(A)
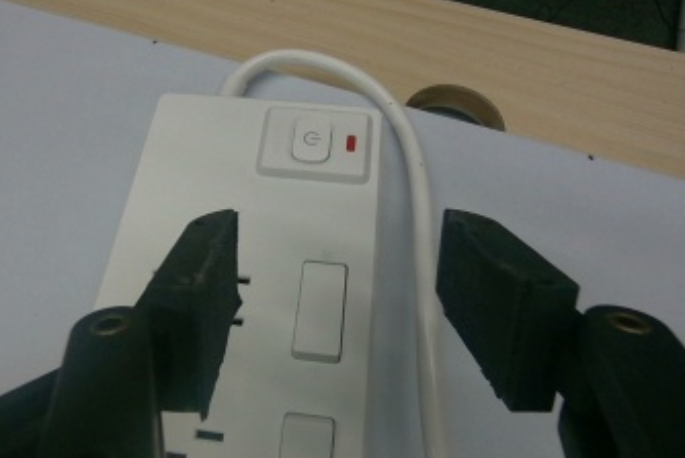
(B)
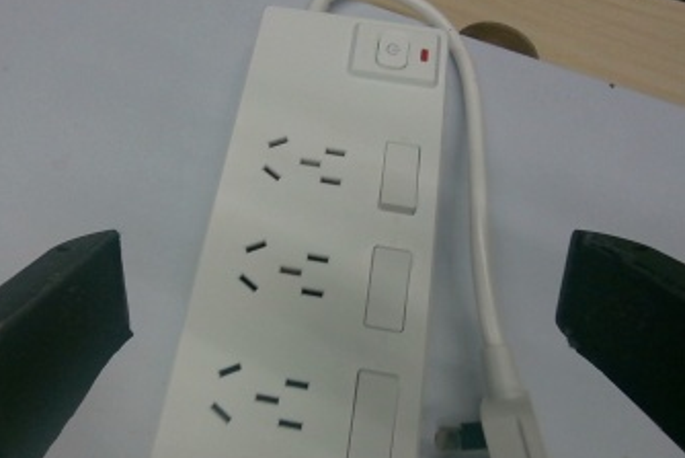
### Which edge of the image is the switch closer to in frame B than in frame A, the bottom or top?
top

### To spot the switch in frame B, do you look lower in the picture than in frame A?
no

